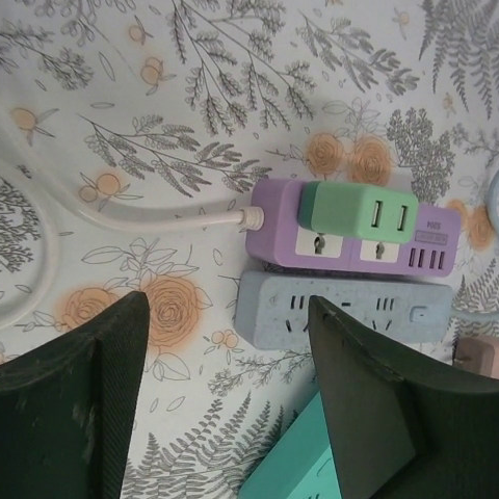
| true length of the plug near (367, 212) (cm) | 5.8 |
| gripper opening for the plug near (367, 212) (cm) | 2.4 |
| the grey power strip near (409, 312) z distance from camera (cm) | 28.5 |
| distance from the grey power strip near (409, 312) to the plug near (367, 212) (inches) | 5.2 |
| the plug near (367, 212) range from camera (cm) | 18.7 |
